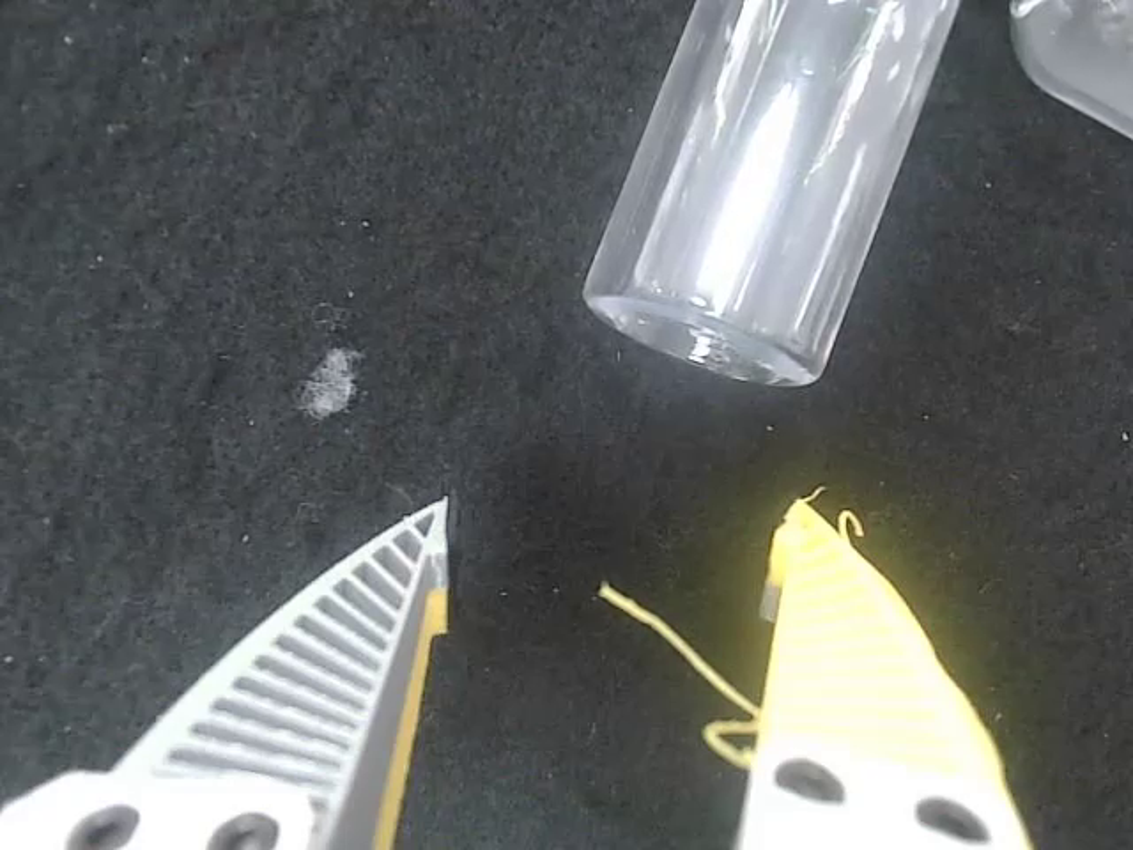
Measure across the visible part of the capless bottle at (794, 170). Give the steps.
True size ≈ 4.2 cm
Edge pixels: (650, 116), (885, 205)
Size in pixels = √((885 - 650)² + (205 - 116)²) = 251 px
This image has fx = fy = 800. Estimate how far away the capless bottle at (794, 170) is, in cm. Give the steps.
Depth = focal length · true size / size in pixels = 800 · 4.2 / 251 = 13.4 cm
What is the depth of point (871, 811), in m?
0.071
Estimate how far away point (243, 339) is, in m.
0.147
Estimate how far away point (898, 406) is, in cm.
16.5
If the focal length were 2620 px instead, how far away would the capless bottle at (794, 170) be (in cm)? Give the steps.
Depth = focal length · true size / size in pixels = 2620 · 4.2 / 251 = 43.8 cm
